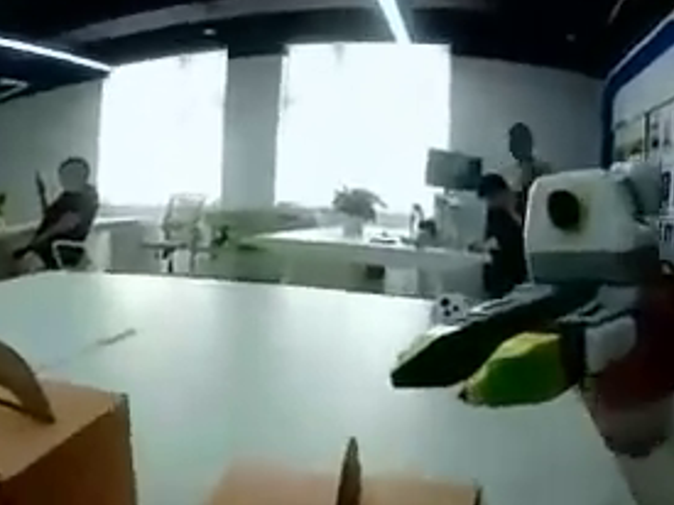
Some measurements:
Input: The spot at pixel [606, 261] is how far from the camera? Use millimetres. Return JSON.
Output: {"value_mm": 256}
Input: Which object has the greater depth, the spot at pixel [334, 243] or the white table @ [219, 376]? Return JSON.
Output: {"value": "spot at pixel [334, 243]"}
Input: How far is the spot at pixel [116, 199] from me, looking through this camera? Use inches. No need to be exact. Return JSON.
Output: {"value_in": 201}
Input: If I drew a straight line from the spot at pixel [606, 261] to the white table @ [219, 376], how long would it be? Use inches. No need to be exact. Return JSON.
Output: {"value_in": 15}
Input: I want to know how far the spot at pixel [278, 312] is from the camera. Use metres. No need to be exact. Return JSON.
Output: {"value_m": 0.82}
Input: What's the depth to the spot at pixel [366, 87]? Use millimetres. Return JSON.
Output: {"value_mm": 4641}
